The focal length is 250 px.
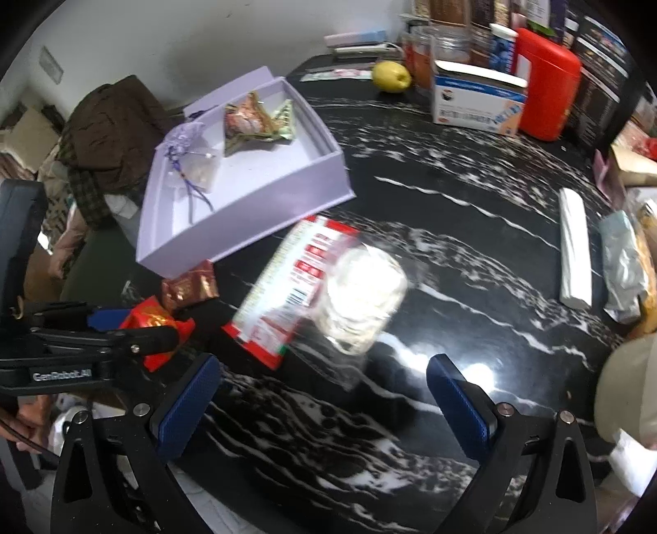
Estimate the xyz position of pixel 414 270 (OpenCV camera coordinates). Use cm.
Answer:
(7.3, -0.8, 19.5)

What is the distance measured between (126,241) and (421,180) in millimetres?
1028

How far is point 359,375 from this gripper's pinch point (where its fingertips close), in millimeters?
63

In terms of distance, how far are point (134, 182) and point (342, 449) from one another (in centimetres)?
90.6

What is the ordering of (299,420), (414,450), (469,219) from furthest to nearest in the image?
1. (469,219)
2. (299,420)
3. (414,450)

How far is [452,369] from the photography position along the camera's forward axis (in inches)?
3.64

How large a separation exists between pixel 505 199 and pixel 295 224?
21.5 centimetres

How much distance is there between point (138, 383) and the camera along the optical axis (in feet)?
0.708

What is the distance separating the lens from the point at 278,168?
268 mm

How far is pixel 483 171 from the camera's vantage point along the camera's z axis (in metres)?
0.213

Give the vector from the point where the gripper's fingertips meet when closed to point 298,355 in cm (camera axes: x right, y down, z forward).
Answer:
(-2.1, 2.2, 6.2)

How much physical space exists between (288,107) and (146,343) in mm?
312

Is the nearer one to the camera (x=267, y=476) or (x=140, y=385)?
(x=267, y=476)

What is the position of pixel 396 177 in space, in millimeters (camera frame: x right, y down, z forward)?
(72, -104, 232)

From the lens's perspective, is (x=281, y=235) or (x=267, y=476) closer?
(x=267, y=476)

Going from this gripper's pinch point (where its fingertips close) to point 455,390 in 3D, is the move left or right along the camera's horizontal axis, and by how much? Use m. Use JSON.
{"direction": "right", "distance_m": 0.049}

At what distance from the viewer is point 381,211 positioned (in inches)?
8.72

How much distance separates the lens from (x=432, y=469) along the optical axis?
0.445 ft

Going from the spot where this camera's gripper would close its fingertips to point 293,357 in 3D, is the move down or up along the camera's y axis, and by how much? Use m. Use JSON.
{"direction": "down", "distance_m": 0.024}

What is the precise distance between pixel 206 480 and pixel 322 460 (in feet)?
0.404

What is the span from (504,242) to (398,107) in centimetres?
23.1

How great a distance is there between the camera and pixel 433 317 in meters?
0.179

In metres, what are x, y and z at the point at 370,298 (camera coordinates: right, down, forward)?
(0.032, 0.013, 0.175)

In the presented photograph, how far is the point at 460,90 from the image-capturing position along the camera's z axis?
192mm

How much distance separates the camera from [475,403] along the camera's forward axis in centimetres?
6.9

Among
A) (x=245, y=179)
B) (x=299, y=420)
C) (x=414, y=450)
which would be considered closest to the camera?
(x=414, y=450)
